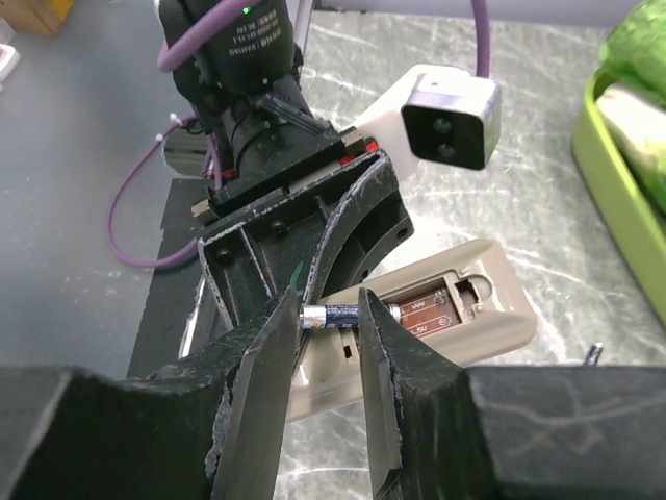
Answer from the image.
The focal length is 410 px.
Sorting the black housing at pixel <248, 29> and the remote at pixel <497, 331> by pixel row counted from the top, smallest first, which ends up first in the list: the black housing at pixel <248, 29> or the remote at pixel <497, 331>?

the black housing

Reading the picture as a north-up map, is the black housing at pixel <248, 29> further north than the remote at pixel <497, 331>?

yes

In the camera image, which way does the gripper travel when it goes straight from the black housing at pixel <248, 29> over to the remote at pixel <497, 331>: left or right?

right

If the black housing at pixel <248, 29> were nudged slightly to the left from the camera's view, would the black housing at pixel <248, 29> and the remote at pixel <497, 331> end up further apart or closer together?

further apart

